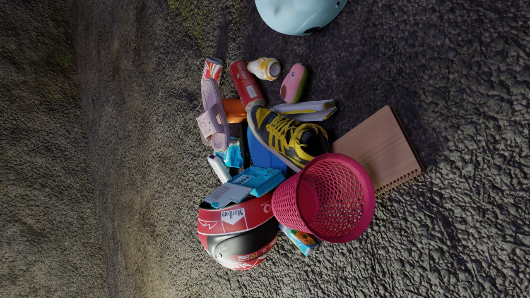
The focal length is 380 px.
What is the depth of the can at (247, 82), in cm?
115.3
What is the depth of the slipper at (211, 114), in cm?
115.0
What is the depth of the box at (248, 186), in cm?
103.7
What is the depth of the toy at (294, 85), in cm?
99.9
